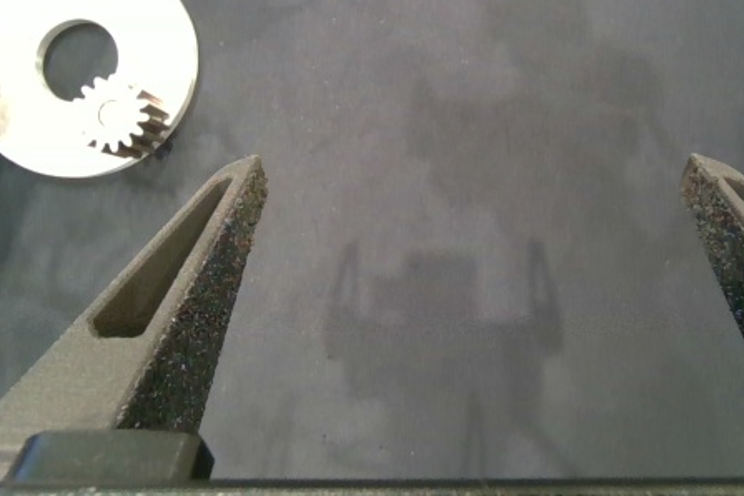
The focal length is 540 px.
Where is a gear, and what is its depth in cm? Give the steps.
Position in the image: (125, 115)
Opposite edges: (106, 151), (135, 87)
Size in the image = √((135 − 106)² + (151 − 87)²) = 70 px
Actual size ≈ 3.9 cm
Distance from the camera = focal length × actual size ÷ size in the image = 540 × 3.9 ÷ 70 = 30.1 cm
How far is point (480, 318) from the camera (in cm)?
30.9
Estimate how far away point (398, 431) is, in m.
0.304
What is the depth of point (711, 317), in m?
0.307
